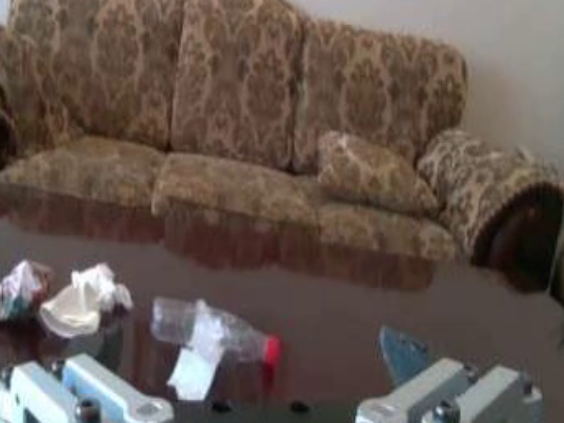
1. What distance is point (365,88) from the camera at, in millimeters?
approximately 2427 millimeters
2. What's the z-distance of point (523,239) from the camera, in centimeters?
approximately 201.2 centimeters
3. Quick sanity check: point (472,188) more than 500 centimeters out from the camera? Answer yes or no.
no
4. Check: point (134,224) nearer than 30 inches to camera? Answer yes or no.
no
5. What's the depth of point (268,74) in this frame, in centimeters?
approximately 237.6 centimeters
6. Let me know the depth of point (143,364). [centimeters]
approximately 83.1 centimeters
